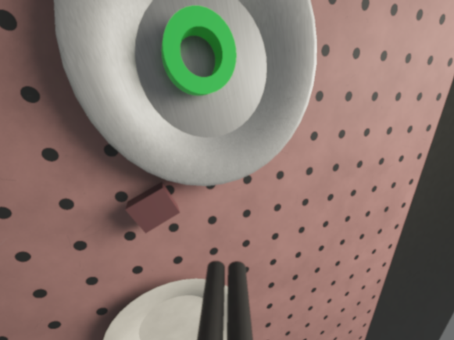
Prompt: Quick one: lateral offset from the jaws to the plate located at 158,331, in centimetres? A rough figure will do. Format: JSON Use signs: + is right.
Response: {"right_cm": -8}

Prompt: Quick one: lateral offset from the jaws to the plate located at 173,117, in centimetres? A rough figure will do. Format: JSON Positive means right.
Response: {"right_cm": -5}

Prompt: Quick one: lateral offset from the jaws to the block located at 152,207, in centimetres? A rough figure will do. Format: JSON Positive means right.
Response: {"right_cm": -7}

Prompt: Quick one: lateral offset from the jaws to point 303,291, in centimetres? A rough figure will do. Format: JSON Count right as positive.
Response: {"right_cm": 12}

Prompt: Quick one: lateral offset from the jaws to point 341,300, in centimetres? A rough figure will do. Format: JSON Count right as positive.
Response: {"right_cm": 21}

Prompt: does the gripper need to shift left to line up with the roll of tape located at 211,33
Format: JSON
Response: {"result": true}

